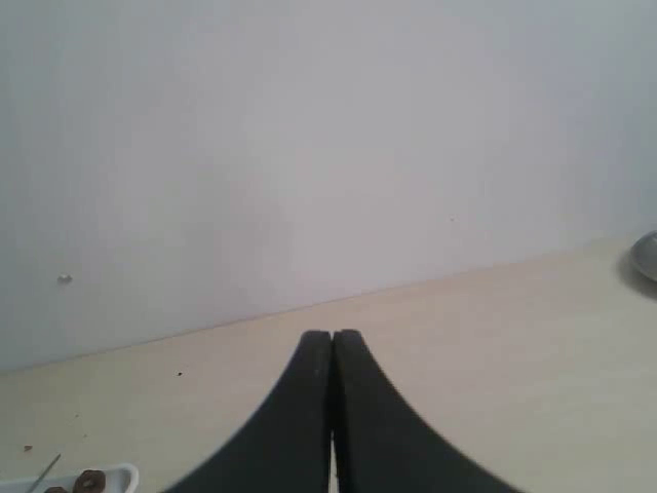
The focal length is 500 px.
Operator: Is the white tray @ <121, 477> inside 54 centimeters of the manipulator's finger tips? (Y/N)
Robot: Y
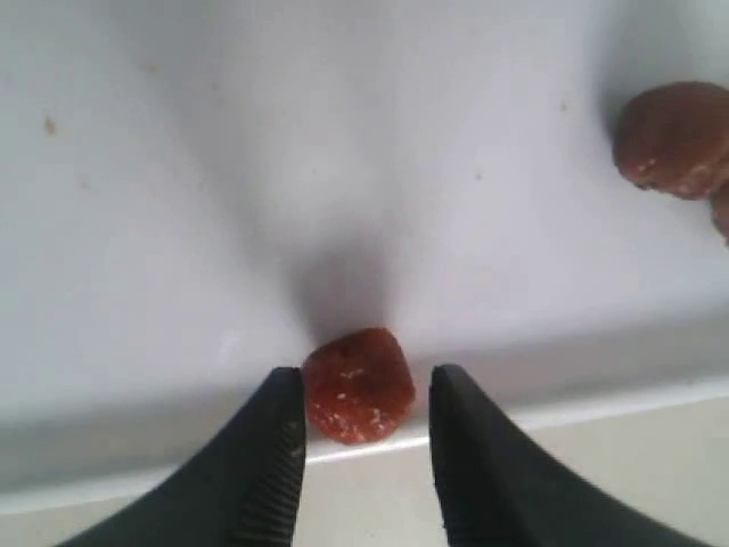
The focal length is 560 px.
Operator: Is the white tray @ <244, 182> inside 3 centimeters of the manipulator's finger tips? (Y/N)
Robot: N
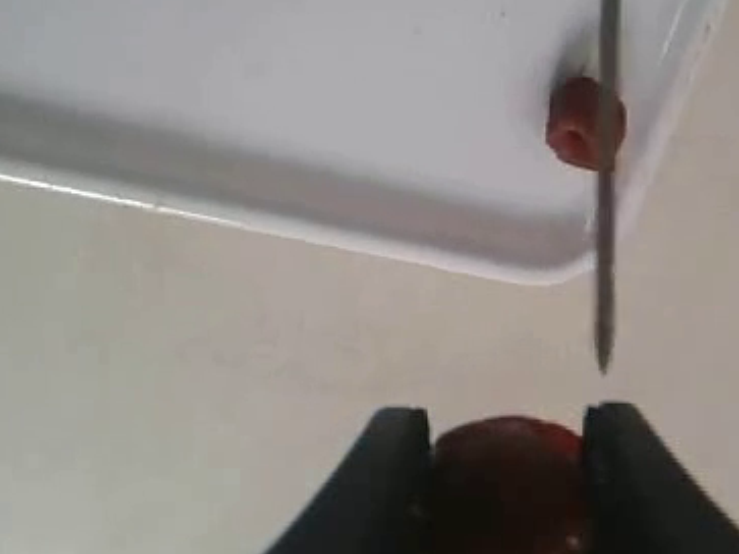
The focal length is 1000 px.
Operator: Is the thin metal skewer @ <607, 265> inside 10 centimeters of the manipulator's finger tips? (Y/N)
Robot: N
